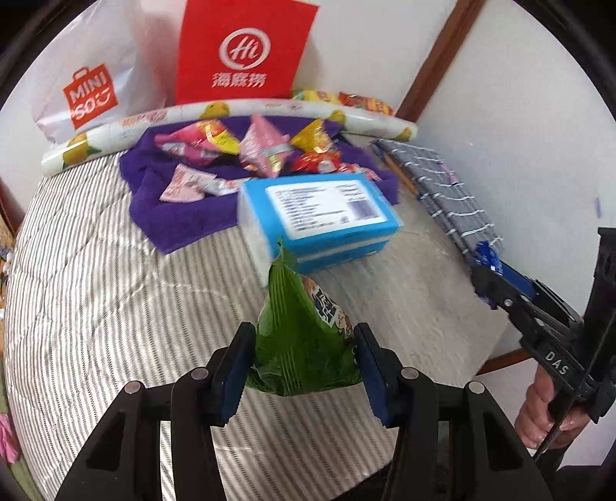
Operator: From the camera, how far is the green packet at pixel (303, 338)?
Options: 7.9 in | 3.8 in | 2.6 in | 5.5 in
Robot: 3.8 in
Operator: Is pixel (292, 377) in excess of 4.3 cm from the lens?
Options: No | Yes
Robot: Yes
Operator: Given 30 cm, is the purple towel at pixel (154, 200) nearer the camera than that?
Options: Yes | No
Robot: Yes
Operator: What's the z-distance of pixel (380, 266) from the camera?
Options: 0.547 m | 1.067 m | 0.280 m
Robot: 0.280 m
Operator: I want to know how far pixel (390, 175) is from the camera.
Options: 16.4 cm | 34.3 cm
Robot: 34.3 cm
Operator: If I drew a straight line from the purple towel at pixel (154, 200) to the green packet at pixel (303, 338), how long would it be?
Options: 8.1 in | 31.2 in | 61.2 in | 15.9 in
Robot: 8.1 in
